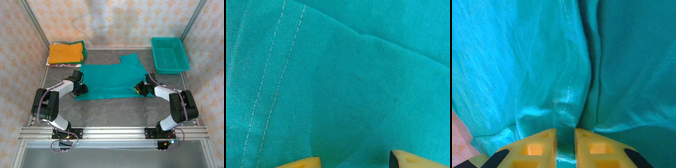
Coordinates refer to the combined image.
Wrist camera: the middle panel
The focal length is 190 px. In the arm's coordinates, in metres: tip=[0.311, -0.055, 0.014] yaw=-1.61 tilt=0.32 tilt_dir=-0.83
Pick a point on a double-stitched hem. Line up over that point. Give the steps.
Double-stitched hem: at (267, 80)
Where the gripper would land: (353, 159)
Error right in the image ≈ -0.036 m
Error up in the image ≈ 0.042 m
Image right, in the arm's axes = (cos(yaw), sin(yaw)) = (cos(-1.61), sin(-1.61)) = (-0.039, -0.999)
Image up, in the arm's axes = (-sin(yaw), cos(yaw)) = (0.999, -0.039)
Move = error right * image right + error up * image up = -0.036 * (-0.039, -0.999) + 0.042 * (0.999, -0.039) = (0.043, 0.034) m
Goal = tip + move = (0.311, -0.055) + (0.043, 0.034) = (0.354, -0.021) m
Distance to move = sqrt(0.043^2 + 0.034^2) = 0.055 m
Lined up to begin with (within 0.02 m)? 0.055 >= 0.02, so no
